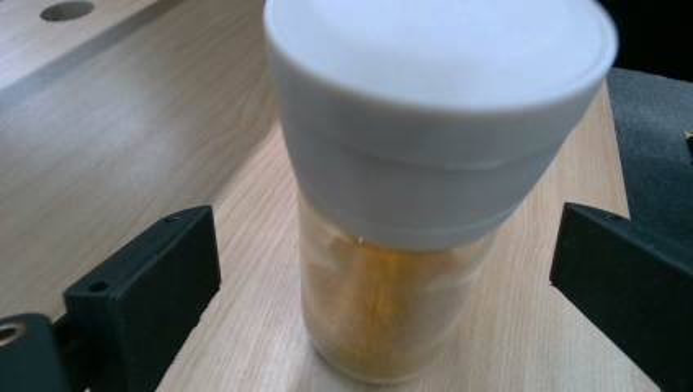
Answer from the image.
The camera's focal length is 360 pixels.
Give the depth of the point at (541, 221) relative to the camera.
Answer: 0.209 metres
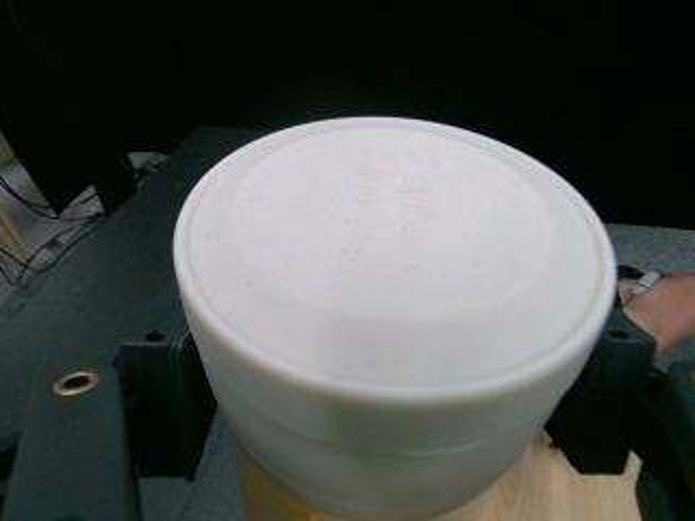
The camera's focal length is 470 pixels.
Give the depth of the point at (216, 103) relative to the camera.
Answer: 1.273 metres
